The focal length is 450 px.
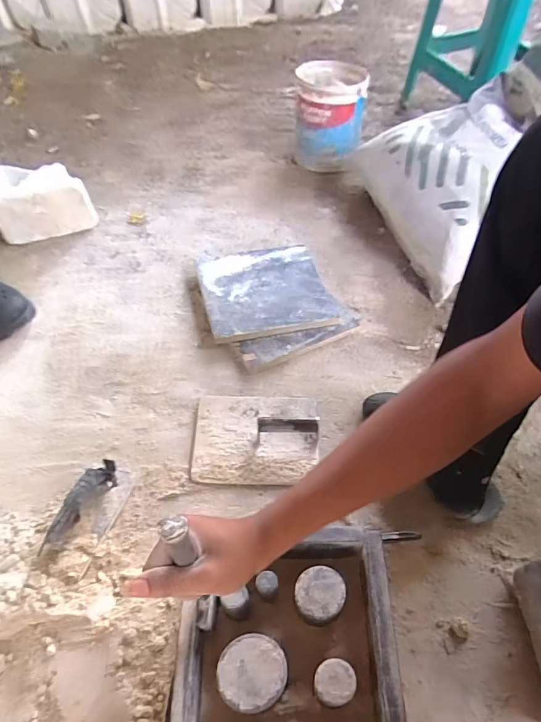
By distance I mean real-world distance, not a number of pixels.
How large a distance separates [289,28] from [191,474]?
6.035ft

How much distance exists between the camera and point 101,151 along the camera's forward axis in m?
1.330

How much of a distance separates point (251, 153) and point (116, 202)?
398mm

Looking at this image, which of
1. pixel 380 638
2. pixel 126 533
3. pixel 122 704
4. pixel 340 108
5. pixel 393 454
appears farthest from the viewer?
pixel 340 108

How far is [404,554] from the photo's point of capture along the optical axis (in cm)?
60.8

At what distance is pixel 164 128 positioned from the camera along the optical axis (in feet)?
4.710

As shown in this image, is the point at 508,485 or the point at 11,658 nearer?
the point at 11,658

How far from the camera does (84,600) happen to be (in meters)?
0.558

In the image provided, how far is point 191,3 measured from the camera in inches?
73.94

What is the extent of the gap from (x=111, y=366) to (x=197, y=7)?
64.20 inches

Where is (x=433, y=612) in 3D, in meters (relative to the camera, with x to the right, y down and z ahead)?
(0.230, 0.353, 0.555)

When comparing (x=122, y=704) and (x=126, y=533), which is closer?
(x=122, y=704)

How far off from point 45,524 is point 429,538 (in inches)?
22.47

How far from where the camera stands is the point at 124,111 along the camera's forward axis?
4.908 feet

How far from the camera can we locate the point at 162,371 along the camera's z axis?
83.6 cm

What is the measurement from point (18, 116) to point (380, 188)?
1.056 metres

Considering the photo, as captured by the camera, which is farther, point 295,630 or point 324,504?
point 295,630

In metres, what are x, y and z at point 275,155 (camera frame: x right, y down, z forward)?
(0.022, -0.537, 1.353)

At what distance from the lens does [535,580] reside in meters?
0.515

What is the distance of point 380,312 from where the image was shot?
3.129 feet

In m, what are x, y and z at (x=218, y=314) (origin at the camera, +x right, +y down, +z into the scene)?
(-0.094, -0.075, 0.884)

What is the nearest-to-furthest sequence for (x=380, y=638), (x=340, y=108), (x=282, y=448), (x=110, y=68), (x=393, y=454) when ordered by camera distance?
(x=393, y=454), (x=380, y=638), (x=282, y=448), (x=340, y=108), (x=110, y=68)

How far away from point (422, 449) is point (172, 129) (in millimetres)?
1343
